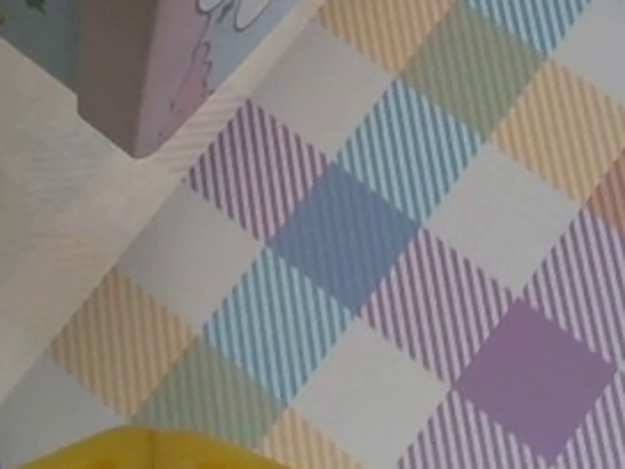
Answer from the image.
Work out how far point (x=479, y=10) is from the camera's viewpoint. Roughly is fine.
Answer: 77 cm
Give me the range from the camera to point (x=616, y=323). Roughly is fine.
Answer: 74 cm
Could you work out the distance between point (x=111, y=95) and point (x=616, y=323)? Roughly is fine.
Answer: 65 cm
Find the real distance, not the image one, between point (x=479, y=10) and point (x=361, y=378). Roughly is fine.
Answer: 32 cm
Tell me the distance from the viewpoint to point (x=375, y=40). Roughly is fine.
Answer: 76 cm
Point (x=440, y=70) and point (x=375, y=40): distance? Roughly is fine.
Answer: 6 cm
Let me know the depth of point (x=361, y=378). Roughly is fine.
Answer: 72 cm
